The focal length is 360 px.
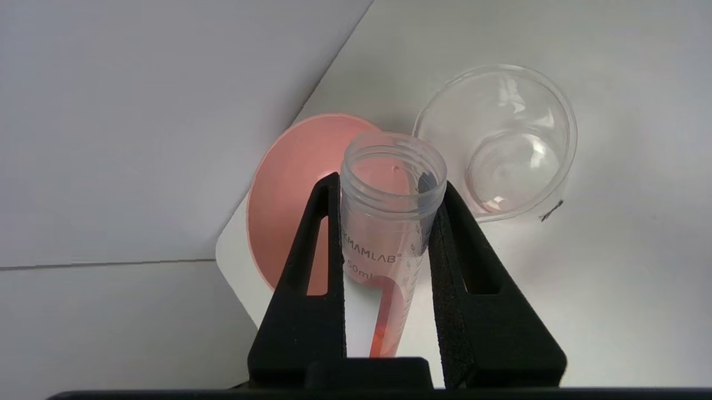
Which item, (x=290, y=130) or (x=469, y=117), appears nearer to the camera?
(x=469, y=117)

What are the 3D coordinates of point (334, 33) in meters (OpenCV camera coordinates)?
(-0.018, -0.161, 0.350)

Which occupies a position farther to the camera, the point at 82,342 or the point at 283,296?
the point at 82,342

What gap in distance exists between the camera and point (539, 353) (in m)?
0.065

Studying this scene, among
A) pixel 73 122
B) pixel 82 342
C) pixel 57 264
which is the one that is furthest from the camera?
pixel 82 342

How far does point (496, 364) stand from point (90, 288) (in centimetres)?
40.5

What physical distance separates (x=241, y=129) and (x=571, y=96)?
11.20 inches

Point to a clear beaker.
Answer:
(500, 141)

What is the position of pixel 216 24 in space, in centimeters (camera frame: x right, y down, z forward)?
(-10.3, -13.1, 27.0)

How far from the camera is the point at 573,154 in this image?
0.249m

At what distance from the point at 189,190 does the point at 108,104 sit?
4.65 inches

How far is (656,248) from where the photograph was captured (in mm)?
229

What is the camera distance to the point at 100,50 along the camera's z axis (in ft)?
0.758

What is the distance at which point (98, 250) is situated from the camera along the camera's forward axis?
0.327 m

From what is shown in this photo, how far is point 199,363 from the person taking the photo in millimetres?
612

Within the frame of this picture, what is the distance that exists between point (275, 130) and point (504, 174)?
23.2 centimetres

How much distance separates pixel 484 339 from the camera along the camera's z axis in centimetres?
6.8

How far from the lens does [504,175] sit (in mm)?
276
